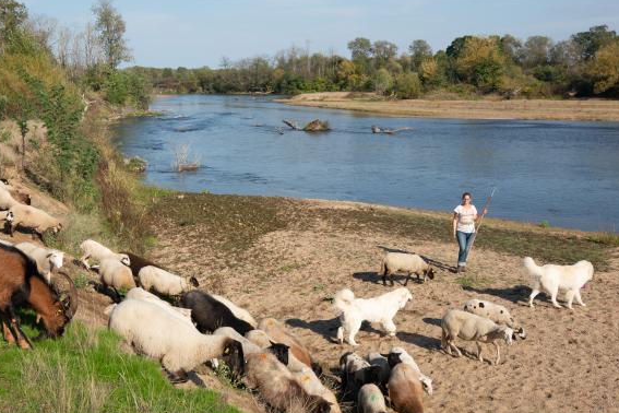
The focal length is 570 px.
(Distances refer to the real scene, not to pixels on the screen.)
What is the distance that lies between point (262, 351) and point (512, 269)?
28.9 feet

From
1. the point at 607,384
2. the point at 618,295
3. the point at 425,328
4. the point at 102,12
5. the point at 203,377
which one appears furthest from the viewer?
the point at 102,12

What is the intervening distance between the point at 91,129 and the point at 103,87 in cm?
2721

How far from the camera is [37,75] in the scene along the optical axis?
24339 millimetres

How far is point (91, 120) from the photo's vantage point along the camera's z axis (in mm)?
27339

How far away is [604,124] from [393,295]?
177ft

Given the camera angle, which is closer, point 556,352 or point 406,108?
point 556,352

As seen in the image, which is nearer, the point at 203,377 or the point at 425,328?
the point at 203,377

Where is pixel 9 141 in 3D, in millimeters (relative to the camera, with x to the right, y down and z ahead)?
(-12036, -2595, 21788)

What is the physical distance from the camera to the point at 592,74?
73.7 meters

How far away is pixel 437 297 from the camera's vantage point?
478 inches

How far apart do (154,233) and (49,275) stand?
937cm

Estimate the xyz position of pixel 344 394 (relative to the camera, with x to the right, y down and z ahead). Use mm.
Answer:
(468, 2603, 8049)

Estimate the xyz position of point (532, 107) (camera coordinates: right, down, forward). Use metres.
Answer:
(26.71, -11.98, 70.51)

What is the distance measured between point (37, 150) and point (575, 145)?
36638mm

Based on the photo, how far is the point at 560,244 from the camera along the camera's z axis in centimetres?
1746

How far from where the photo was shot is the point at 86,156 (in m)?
17.9

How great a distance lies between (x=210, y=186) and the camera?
94.0ft

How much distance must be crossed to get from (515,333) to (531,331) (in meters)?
0.48

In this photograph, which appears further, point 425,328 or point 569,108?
point 569,108

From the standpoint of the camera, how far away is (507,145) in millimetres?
43293

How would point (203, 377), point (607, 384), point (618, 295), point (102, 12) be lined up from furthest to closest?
point (102, 12)
point (618, 295)
point (607, 384)
point (203, 377)

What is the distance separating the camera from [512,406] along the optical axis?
25.8ft
